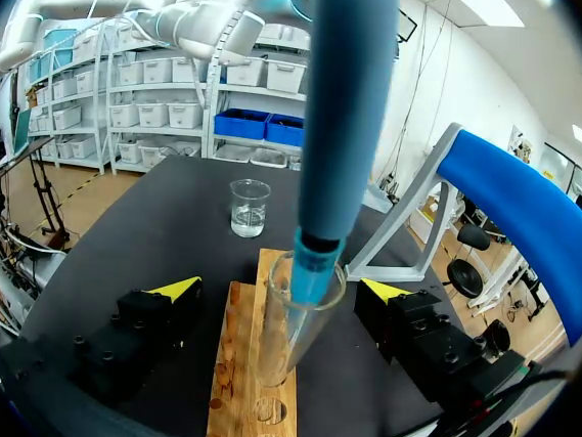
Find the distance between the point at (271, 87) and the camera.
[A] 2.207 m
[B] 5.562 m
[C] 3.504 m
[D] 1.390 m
D
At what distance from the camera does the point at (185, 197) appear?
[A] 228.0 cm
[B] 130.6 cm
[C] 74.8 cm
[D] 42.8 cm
D
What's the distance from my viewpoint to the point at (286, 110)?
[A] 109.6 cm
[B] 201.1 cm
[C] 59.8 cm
B
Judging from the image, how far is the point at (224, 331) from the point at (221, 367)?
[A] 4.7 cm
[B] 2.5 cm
A
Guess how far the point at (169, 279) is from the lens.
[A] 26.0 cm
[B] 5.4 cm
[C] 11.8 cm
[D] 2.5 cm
A
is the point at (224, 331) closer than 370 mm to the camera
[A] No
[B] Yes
B
